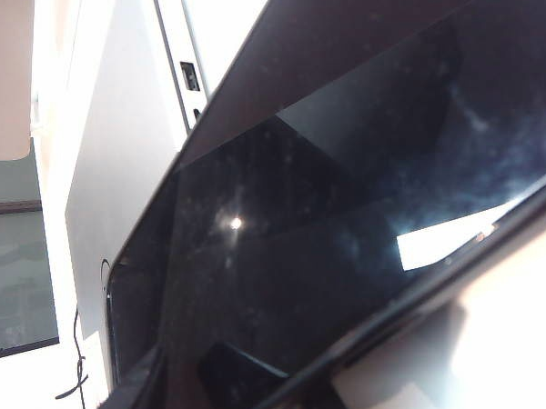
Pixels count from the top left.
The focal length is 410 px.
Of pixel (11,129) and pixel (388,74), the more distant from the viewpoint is pixel (11,129).
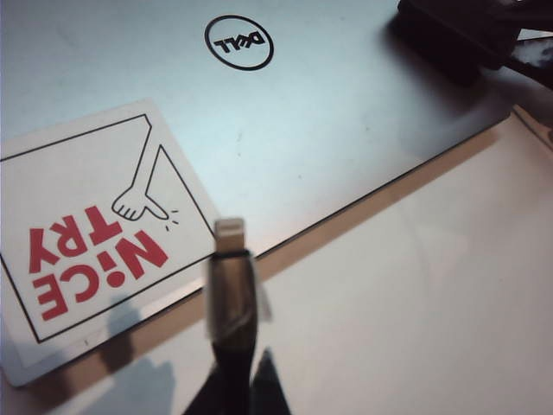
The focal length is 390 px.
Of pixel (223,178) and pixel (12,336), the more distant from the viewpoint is pixel (223,178).
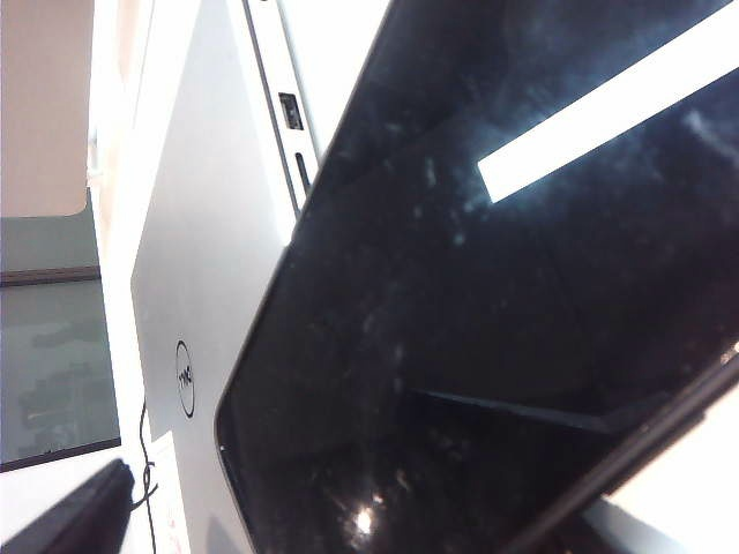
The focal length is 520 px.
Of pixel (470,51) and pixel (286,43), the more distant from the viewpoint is pixel (286,43).
